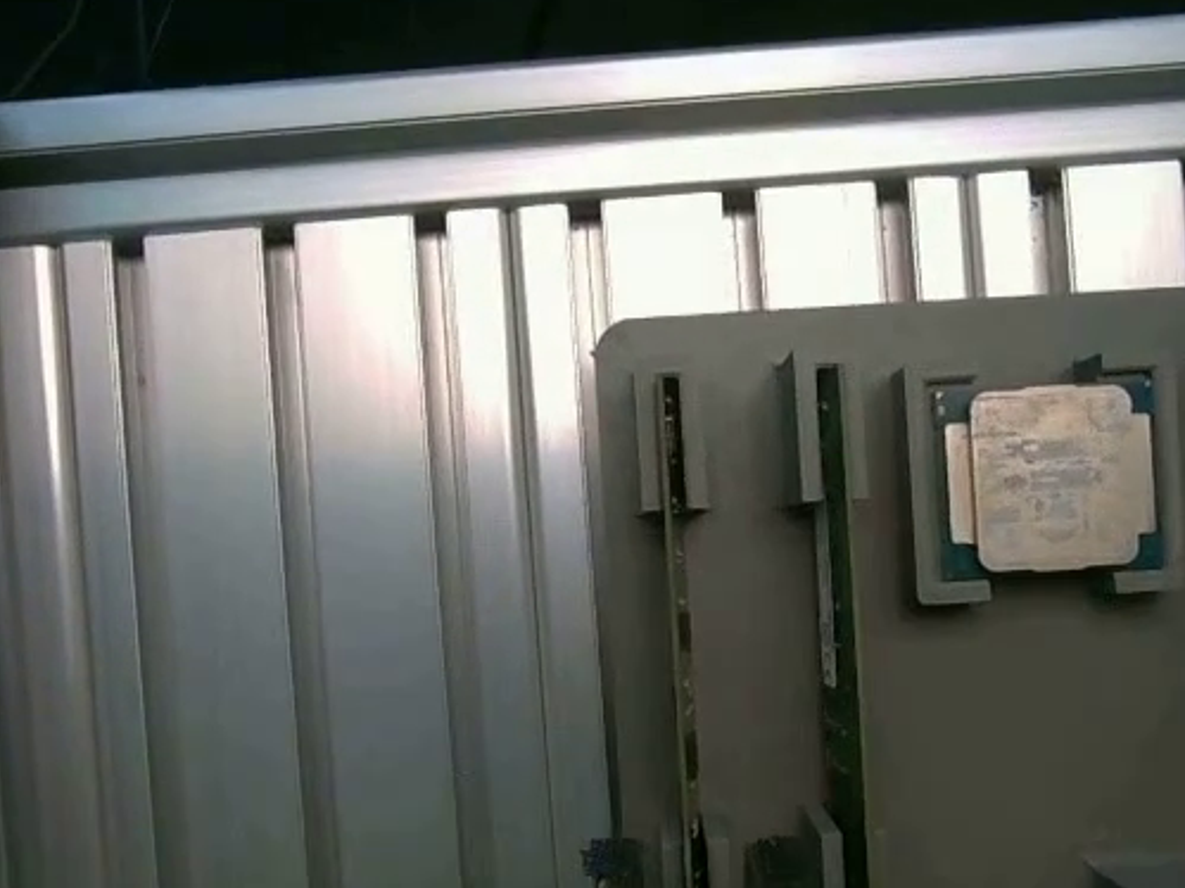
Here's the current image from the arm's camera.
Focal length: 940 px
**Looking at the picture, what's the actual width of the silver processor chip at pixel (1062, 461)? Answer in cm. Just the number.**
4.9

